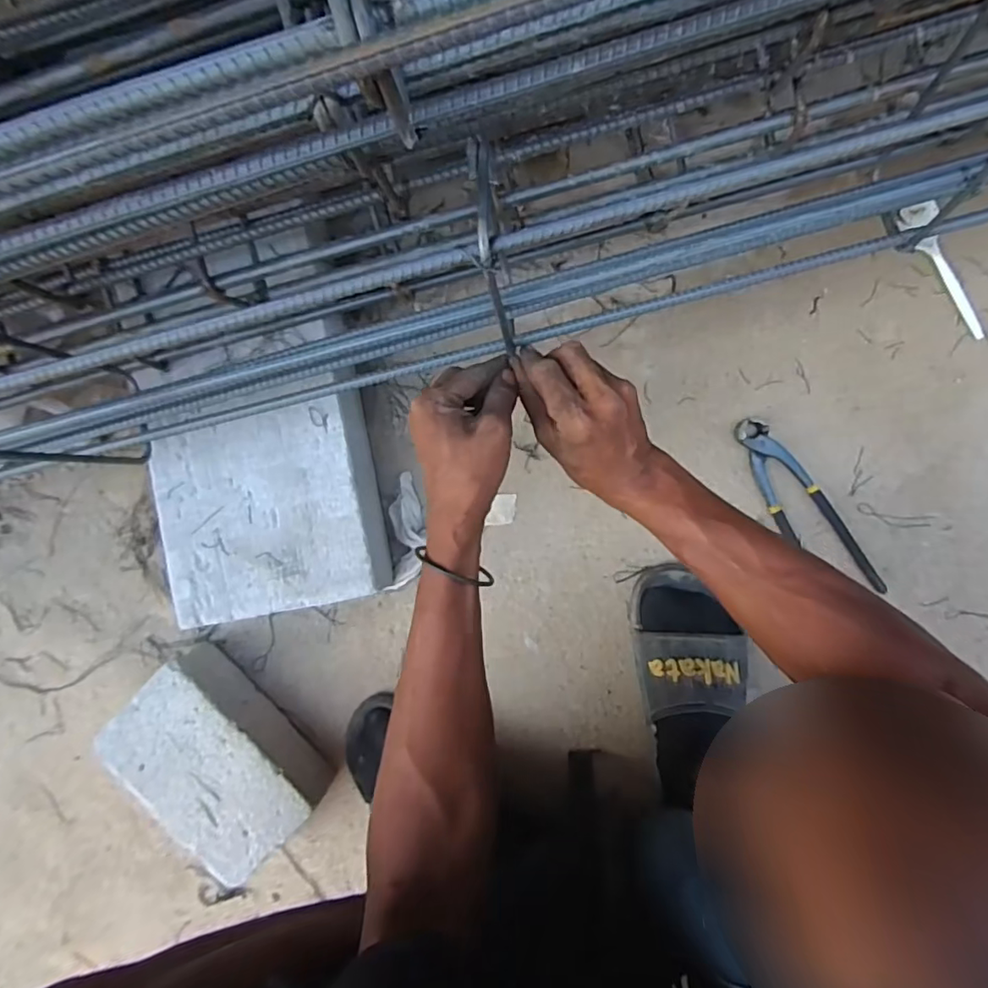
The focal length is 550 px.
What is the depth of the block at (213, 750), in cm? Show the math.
Edges: (140, 687), (290, 837)
Physical span parallel to the image plane: about 21.8 cm
Span in pixels = sqrt((290 - 140)^2 + (837 - 687)^2) = 212 px
Distance = focal length * physical span / span in pixels = 550 * 21.8 / 212 = 56.6 cm
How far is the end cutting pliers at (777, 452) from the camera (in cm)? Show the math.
Edges: (763, 423), (878, 593)
Physical span parallel to the image plane: about 20.5 cm
Span in pixels = sqrt((878 - 763)^2 + (593 - 423)^2) = 205 px
Distance = focal length * physical span / span in pixels = 550 * 20.5 / 205 = 55.0 cm
